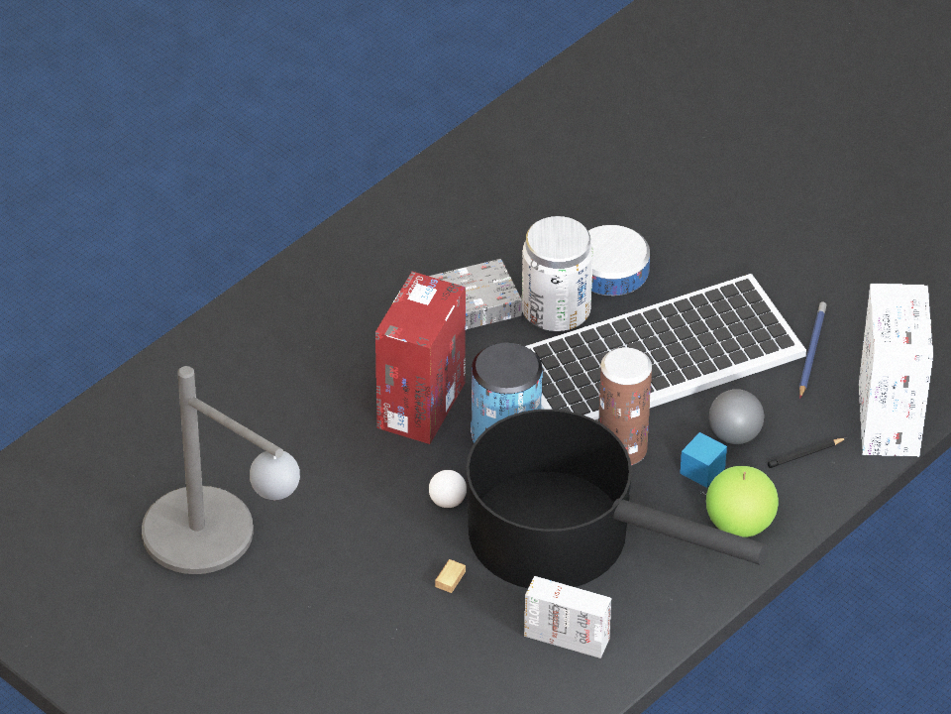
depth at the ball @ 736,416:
3.89 m
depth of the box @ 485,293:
4.06 m
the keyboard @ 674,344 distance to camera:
4.01 m
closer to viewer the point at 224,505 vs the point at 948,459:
The point at 224,505
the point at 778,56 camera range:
4.37 m
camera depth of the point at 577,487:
3.89 m
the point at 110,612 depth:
3.77 m
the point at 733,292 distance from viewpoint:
4.07 m
